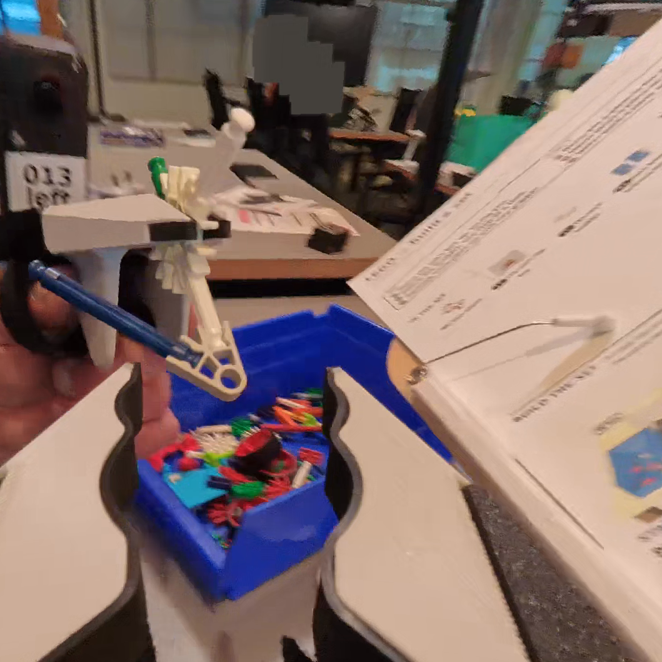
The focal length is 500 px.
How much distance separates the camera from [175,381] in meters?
0.453

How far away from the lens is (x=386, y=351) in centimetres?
54.3

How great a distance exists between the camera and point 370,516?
0.083m

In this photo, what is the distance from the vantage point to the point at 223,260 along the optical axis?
0.805 metres

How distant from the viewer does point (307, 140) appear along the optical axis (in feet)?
14.095

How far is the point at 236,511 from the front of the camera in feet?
1.249

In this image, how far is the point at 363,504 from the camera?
8.6cm

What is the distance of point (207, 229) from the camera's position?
15.6cm
